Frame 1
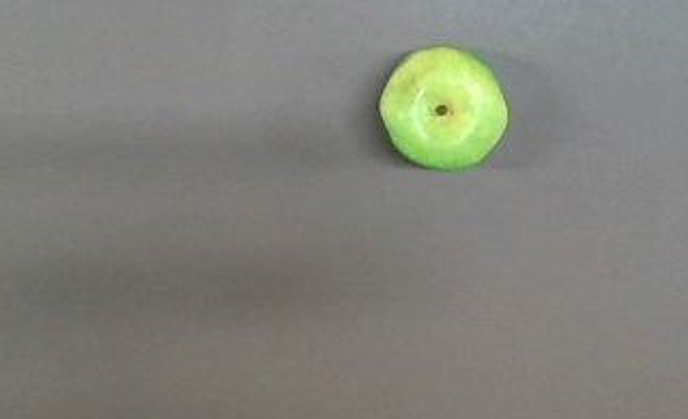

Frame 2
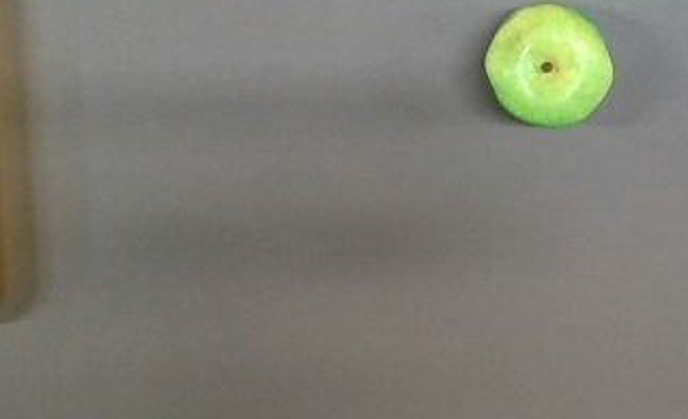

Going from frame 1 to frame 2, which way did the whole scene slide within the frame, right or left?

right

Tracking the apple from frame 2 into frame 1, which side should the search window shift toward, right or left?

left

